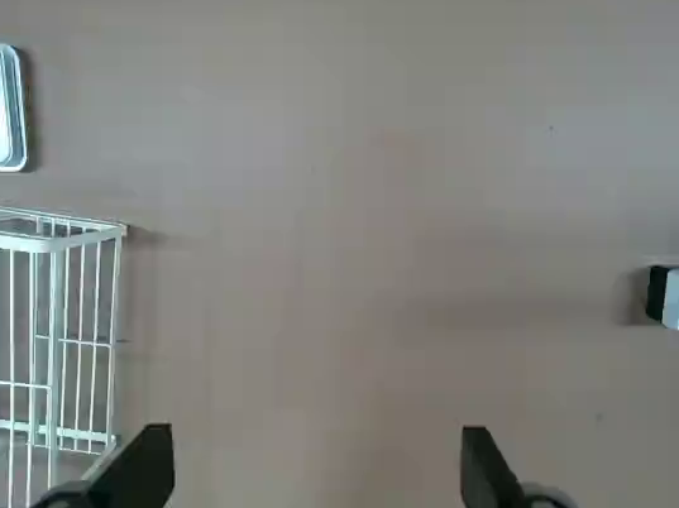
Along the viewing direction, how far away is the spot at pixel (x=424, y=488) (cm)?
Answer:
67.6 centimetres
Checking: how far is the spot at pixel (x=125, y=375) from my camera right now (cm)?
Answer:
65.8 centimetres
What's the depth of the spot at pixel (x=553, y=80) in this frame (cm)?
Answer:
59.7 centimetres
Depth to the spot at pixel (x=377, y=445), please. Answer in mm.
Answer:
667 millimetres
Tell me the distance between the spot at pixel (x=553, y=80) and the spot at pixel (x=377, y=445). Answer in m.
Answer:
0.524 metres
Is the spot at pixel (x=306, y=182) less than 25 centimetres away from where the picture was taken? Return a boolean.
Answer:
false
